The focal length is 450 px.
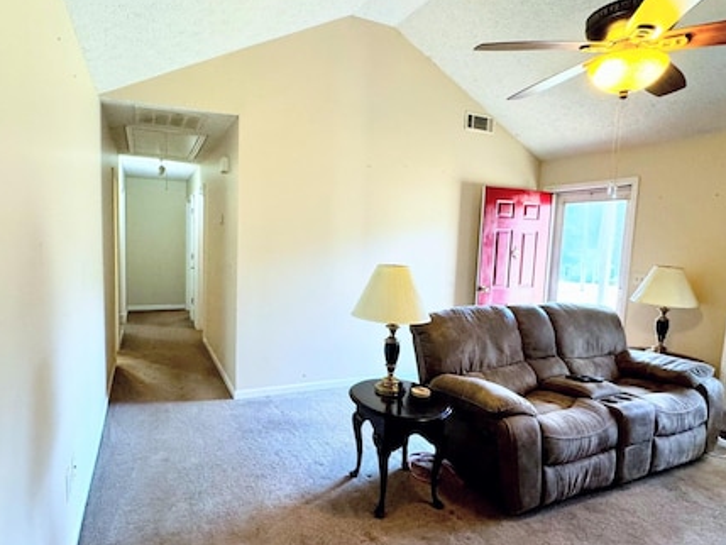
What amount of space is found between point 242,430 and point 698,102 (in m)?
4.18

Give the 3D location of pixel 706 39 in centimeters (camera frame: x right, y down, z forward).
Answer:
(139, -95, 197)

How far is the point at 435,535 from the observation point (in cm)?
218

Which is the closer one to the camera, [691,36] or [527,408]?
[691,36]

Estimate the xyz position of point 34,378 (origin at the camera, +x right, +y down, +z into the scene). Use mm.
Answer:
(-1010, 325, 1307)

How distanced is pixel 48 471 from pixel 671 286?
418cm

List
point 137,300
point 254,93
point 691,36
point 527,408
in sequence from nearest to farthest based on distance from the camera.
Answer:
1. point 691,36
2. point 527,408
3. point 254,93
4. point 137,300

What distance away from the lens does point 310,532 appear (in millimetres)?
2136

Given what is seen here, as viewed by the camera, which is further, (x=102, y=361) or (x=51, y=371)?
(x=102, y=361)

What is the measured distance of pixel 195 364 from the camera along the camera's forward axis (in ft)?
15.4

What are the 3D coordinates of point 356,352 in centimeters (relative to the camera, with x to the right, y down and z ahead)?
(-8, 78, 436)

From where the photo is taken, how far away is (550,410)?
2690 millimetres

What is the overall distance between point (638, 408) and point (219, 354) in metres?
3.61

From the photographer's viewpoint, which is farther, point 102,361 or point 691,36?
point 102,361

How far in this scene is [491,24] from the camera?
3680mm

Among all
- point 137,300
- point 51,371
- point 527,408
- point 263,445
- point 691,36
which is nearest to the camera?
point 51,371

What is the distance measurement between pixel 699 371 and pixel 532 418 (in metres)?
1.58

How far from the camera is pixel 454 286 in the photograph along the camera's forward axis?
4924 millimetres

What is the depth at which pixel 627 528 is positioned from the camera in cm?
234

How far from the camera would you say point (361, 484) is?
2.59m

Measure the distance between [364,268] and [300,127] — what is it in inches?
55.2

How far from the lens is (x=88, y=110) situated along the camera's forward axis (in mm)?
2571

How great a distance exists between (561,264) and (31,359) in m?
5.12
